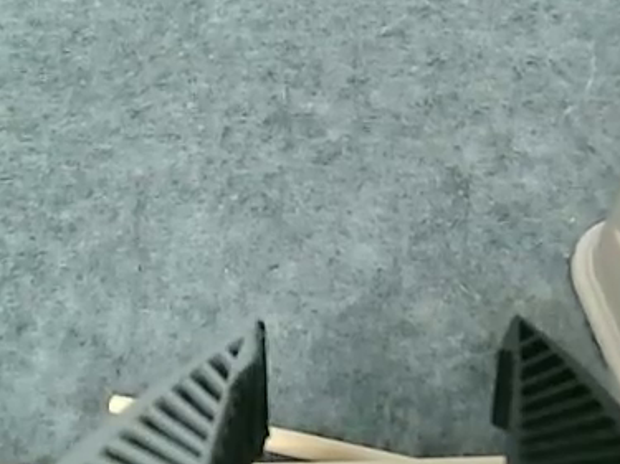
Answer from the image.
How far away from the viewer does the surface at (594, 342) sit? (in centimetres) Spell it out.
nineteen centimetres

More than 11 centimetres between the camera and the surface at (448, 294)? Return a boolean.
true

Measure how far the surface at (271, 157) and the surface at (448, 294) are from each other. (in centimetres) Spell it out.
six centimetres

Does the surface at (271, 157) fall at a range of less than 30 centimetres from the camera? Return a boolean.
true

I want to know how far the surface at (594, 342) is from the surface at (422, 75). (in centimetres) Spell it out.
nine centimetres

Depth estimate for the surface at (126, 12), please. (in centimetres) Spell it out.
twenty-two centimetres

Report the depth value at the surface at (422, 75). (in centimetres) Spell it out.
twenty-two centimetres

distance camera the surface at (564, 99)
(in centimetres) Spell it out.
twenty-one centimetres

